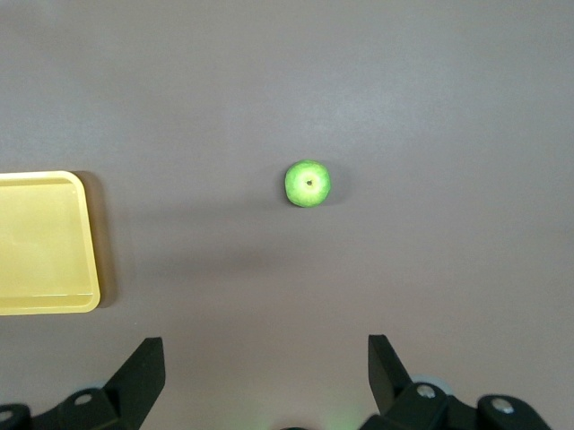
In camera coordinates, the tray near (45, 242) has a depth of sixty-five centimetres.
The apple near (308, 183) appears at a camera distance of fifty-five centimetres.
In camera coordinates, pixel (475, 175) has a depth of sixty centimetres.
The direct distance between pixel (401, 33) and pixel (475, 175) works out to twenty-seven centimetres.
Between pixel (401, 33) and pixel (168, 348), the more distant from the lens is pixel (168, 348).
